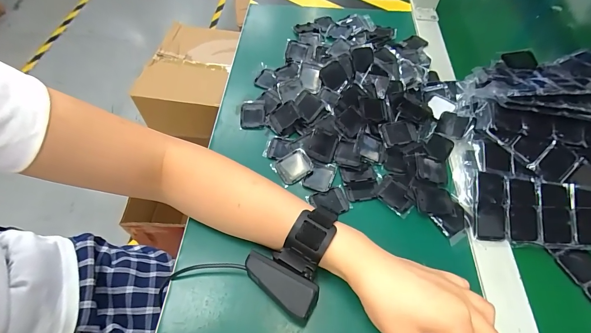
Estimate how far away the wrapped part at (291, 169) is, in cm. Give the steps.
Opposite edges: (279, 176), (309, 157)
Real span ≈ 4.2 cm
Span in pixels = √((309 - 279)² + (176 - 157)²) = 36 px
Focal length ≈ 300 px
Depth = focal length · real span / span in pixels = 300 · 4.2 / 36 = 35.0 cm
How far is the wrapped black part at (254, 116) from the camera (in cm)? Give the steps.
Opposite edges: (252, 100), (252, 129)
Real span ≈ 3.8 cm
Span in pixels = 129 - 100 = 29 px
Depth = focal length · real span / span in pixels = 300 · 3.8 / 29 = 39.3 cm
